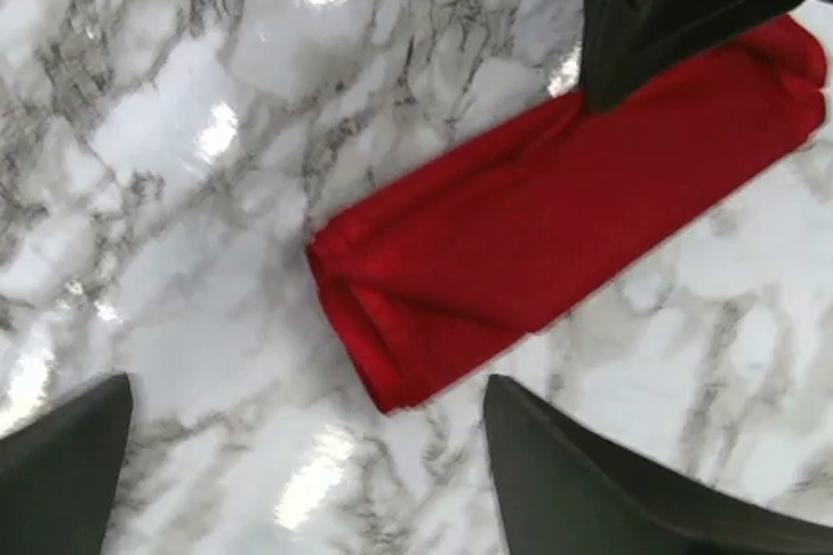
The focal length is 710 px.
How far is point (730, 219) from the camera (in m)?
0.322
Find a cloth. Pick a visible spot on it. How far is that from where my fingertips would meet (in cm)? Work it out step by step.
Where the fingertips would meet: pixel (306, 392), depth ≈ 14.9 cm
Cloth: pixel (459, 259), depth ≈ 27.0 cm
Forward = object depth - fingertip depth = 27.0 - 14.9 = 12.1 cm
Right of the fingertips ≈ 5.3 cm
Down from the fingertips ≈ -3.5 cm
Straight-line distance = sqrt(forward^2 + right^2 + down^2) = sqrt(12.1^2 + 5.3^2 + (-3.5)^2) = 13.7 cm
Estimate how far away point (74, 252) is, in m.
0.251
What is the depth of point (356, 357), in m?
0.258
